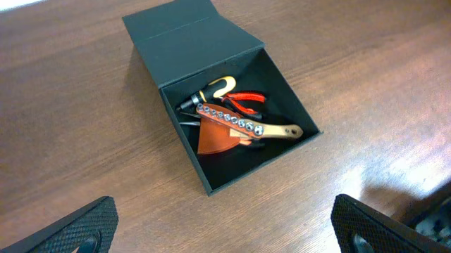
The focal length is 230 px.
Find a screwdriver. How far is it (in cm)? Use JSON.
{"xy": [223, 84], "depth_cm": 41.1}
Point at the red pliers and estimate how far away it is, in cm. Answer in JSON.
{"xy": [246, 95], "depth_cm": 43.9}
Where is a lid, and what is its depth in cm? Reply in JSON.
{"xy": [185, 39], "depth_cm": 45.6}
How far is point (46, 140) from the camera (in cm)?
39.4
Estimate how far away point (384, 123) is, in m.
0.467
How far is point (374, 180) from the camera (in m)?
0.425
